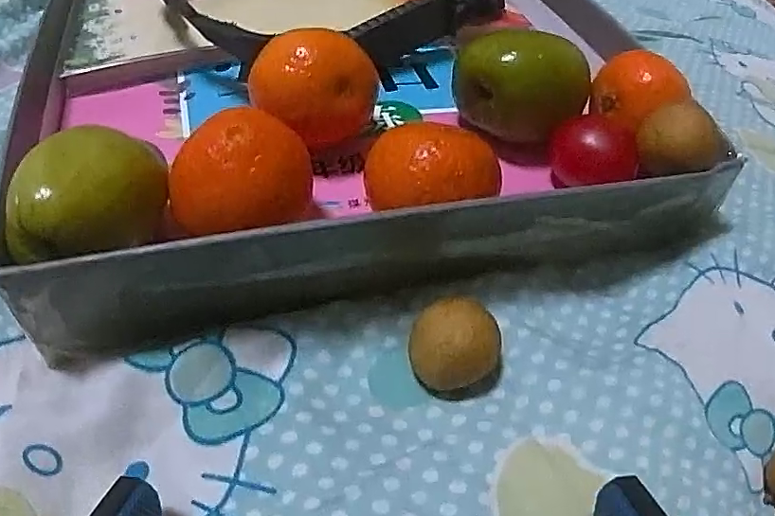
Prompt: Tell me: the tray or the small brown fruit at (453, 339), which is nearer the camera?
Response: Closer: the small brown fruit

Prompt: Quick check: width of the small brown fruit at (453, 339) in m?
Response: The small brown fruit at (453, 339): about 0.023 m.

Prompt: How far off is the red tomato at (589, 147) from the tray at (111, 62) in m?
Response: The distance is about 0.174 m.

